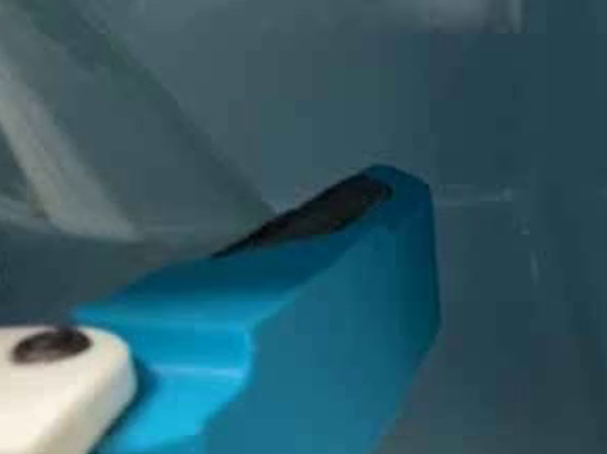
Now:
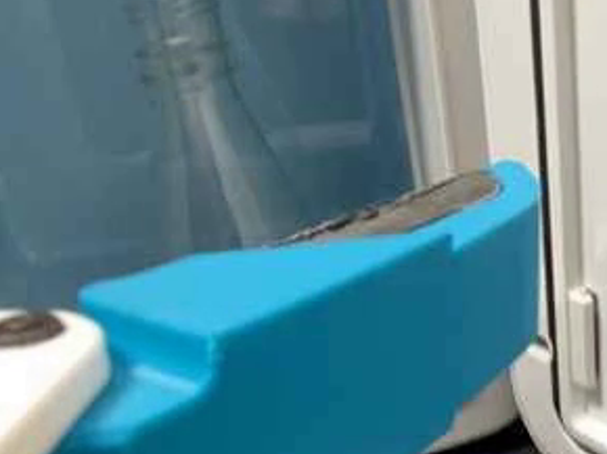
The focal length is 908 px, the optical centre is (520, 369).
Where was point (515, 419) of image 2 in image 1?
out of view
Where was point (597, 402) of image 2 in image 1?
out of view
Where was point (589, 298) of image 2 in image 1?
out of view
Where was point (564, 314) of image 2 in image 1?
out of view
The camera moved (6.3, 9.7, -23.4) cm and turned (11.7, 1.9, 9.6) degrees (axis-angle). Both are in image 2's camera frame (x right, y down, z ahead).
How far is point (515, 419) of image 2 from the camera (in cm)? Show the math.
In image 1: out of view, so can't triangulate
Depth by eye ≈ 36.6 cm
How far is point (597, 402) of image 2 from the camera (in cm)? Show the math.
In image 1: out of view, so can't triangulate
Depth by eye ≈ 31.1 cm
